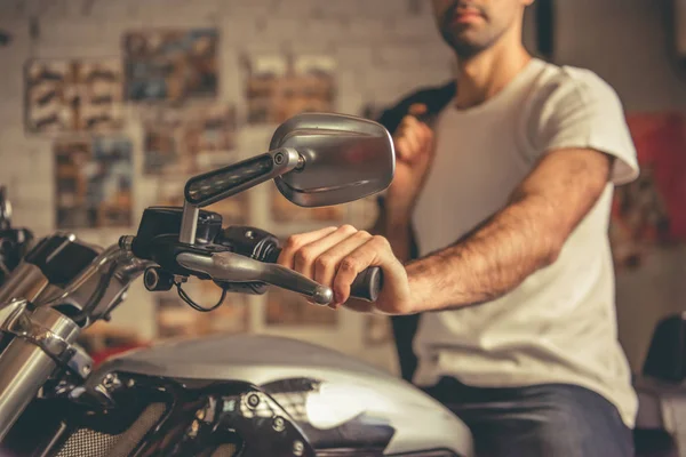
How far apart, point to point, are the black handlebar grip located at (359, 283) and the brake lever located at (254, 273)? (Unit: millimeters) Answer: 120 millimeters
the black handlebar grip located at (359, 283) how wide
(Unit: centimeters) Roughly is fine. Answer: 3 centimeters
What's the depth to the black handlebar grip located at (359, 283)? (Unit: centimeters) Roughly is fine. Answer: 118 centimeters
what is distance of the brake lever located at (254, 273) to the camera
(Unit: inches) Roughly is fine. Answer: 44 inches
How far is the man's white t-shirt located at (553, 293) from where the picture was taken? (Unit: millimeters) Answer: 1850 millimeters
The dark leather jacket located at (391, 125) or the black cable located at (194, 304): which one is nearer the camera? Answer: the black cable
